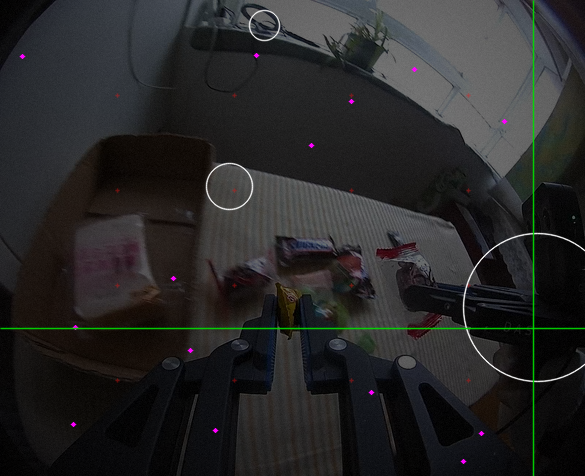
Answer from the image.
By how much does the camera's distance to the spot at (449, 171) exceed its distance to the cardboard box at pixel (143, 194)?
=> 55.2 cm
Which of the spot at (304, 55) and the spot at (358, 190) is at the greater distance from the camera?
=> The spot at (358, 190)
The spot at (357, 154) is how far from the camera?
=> 74.9 cm
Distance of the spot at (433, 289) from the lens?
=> 13.8 cm
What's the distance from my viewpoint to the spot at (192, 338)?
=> 17.8 cm
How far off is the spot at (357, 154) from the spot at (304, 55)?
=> 40.7 cm
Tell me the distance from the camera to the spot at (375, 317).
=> 25.9 cm
